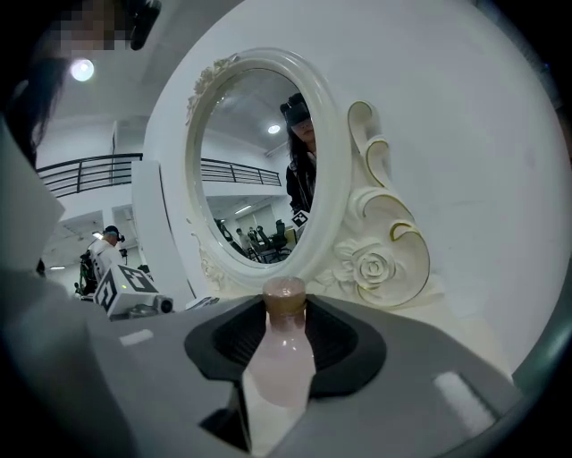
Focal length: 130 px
| farther from viewpoint the spot at x=195, y=212 vs the spot at x=399, y=280 | The spot at x=195, y=212. |
| the spot at x=315, y=120 depth value | 16.9 centimeters. |
| the spot at x=320, y=127 distance from viewpoint | 16.8 centimeters. |
| estimated depth of the spot at x=173, y=153 | 59.6 centimeters. |
